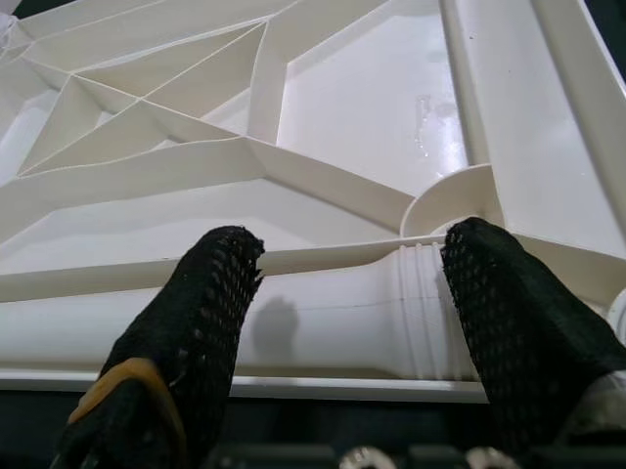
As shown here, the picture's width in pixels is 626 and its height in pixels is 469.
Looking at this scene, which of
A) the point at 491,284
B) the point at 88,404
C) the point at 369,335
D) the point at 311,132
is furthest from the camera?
the point at 311,132

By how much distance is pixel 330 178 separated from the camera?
202 mm

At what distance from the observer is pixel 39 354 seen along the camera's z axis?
17.3 centimetres

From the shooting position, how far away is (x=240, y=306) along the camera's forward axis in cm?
8.9

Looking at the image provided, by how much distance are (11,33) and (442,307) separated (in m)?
0.51

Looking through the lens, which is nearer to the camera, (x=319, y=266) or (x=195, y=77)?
(x=319, y=266)

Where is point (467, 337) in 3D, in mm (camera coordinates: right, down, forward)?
(34, 23, 88)

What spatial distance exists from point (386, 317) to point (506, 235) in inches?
2.10

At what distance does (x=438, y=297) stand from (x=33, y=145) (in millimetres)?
306

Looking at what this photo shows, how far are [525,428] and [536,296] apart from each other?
2.2 cm

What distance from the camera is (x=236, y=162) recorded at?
0.779 ft

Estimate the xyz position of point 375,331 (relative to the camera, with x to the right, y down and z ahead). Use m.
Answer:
(0.020, 0.032, 0.128)

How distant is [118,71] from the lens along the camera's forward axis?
1.093 ft

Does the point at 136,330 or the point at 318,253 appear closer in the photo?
the point at 136,330

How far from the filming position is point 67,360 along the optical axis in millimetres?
169

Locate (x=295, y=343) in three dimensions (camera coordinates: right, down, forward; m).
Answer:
(-0.006, 0.039, 0.139)

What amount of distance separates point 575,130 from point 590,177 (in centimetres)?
2.6

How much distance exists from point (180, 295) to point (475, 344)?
0.06m

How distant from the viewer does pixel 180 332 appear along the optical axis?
6.2 cm

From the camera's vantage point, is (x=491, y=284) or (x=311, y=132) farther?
(x=311, y=132)

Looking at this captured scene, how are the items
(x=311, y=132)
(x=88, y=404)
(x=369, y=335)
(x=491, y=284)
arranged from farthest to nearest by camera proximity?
1. (x=311, y=132)
2. (x=369, y=335)
3. (x=491, y=284)
4. (x=88, y=404)

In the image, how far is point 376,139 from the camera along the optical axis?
0.755 ft

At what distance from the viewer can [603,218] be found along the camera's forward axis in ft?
0.49
